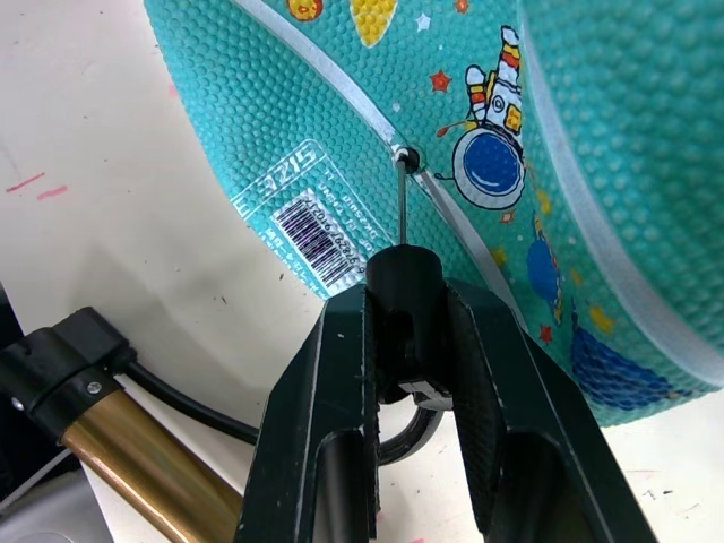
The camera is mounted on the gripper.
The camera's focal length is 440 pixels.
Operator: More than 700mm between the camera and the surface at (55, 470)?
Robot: No
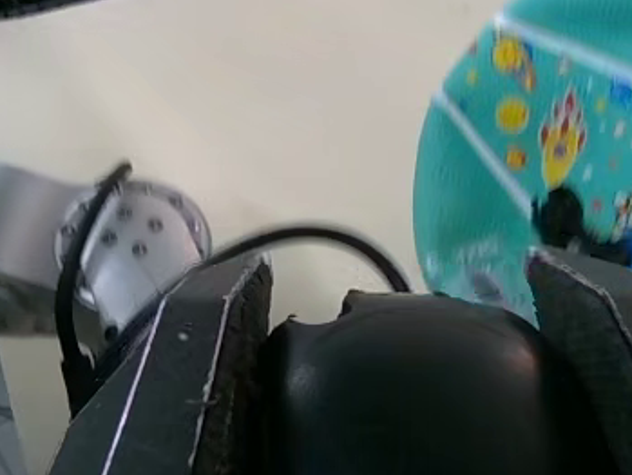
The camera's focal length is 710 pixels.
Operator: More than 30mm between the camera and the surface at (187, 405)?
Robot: Yes
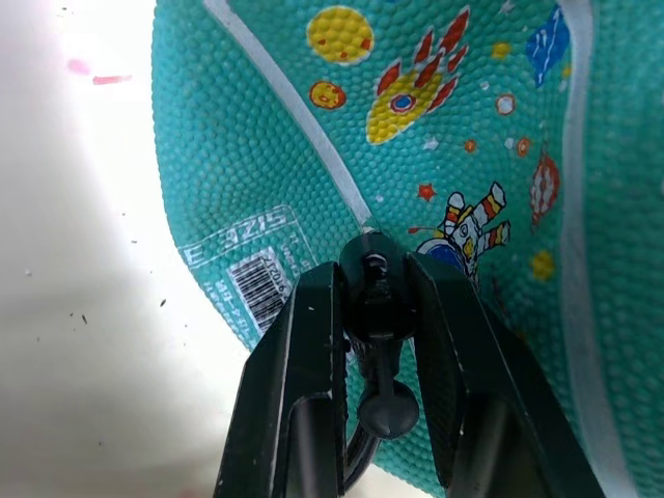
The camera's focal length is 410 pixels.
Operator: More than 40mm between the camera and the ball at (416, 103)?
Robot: Yes
